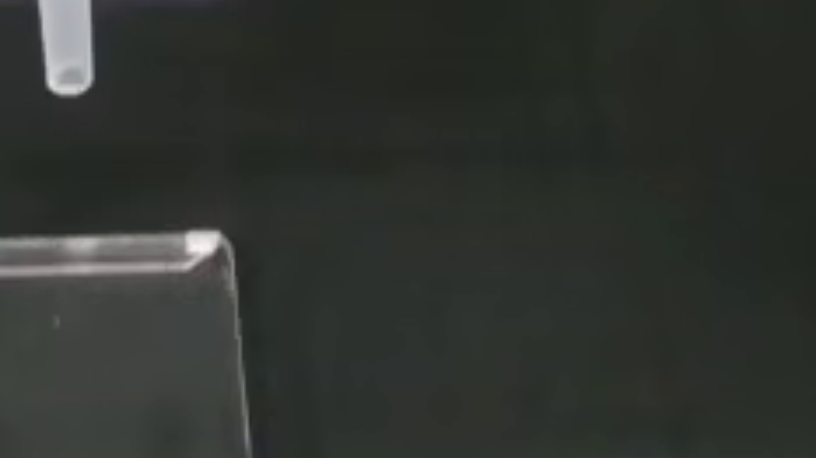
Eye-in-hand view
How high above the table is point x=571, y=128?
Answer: 0 mm.
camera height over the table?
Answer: 438 mm.
